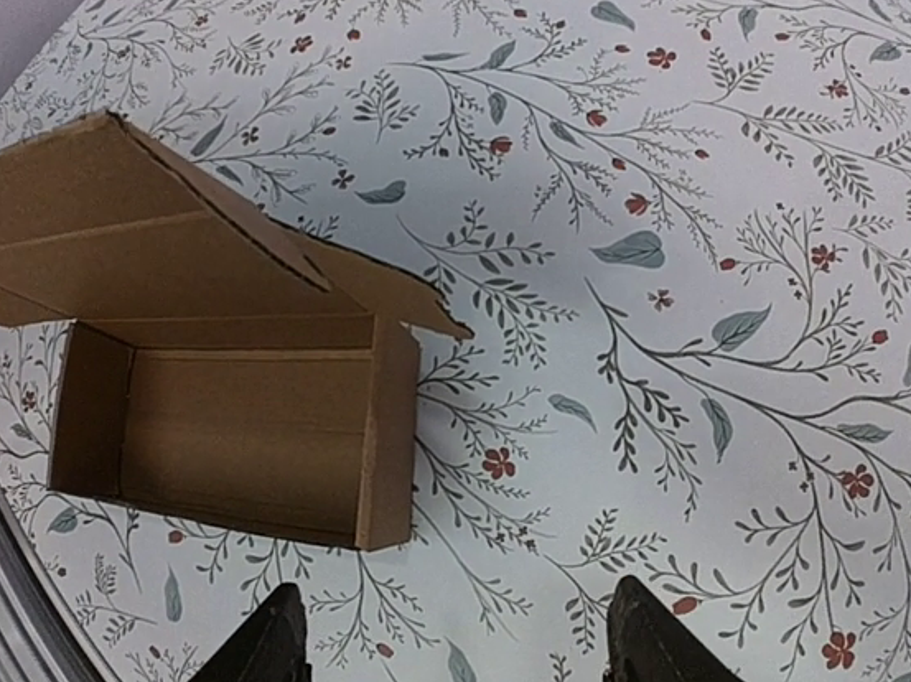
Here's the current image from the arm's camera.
Input: Estimate how much forward motion is left before the fingertips draw level with the metal rail. Answer in millimeters.
Output: about 72 mm
Input: Estimate how much forward motion is left before the fingertips draw level with the cardboard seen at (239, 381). Answer in millimeters.
Output: about 170 mm
Input: Side of the metal rail with respect to the end effector: left or right?
Output: left
